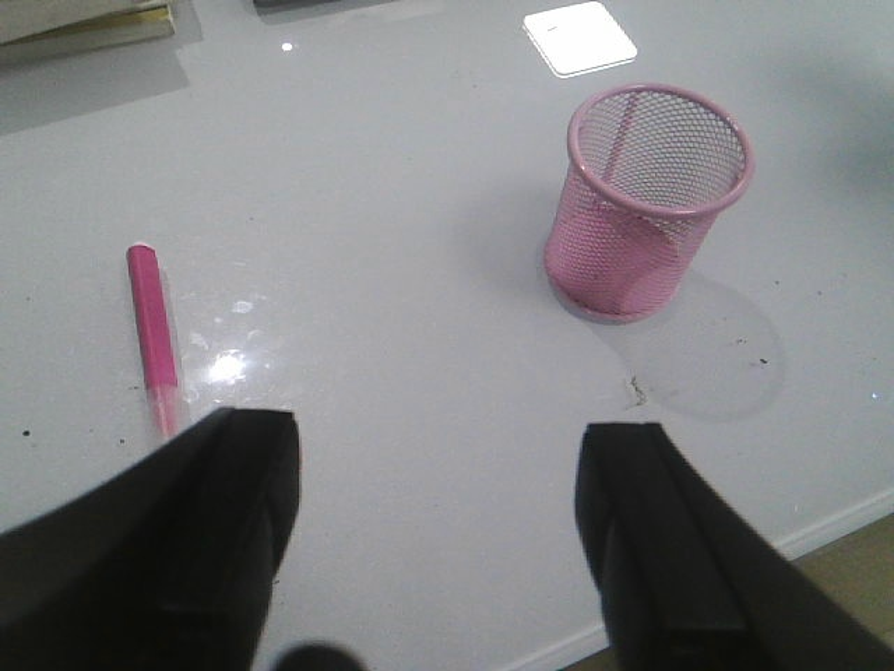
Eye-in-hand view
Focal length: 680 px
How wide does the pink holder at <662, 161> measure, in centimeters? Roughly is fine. 8 cm
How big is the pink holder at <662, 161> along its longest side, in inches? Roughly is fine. 5 in
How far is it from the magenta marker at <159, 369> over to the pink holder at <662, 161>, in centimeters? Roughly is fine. 29 cm
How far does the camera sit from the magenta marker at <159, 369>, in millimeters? 356 mm
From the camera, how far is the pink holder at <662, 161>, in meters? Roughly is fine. 0.38 m
